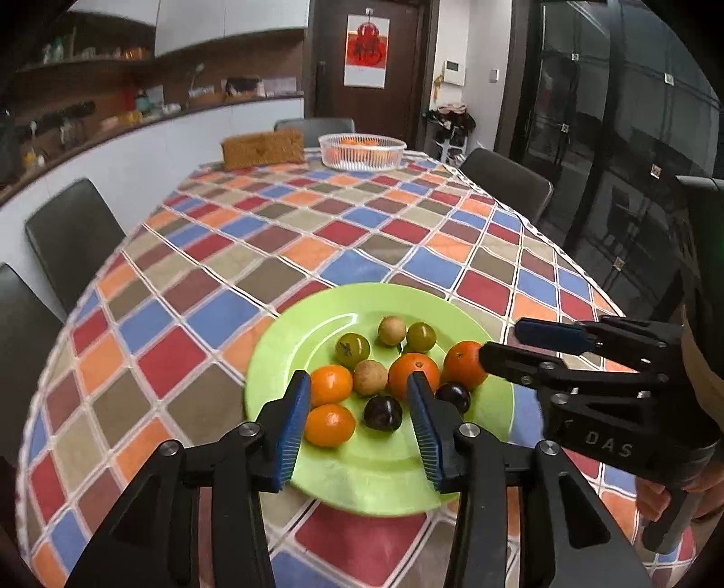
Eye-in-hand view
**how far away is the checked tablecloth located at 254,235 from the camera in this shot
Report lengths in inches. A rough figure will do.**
~16 in

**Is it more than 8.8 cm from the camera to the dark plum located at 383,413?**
yes

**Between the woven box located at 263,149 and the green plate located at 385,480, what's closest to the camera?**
the green plate

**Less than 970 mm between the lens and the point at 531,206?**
yes

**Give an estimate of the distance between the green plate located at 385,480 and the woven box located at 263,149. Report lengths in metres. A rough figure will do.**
~0.84 m

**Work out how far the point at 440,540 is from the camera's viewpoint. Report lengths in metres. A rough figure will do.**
~0.13 m

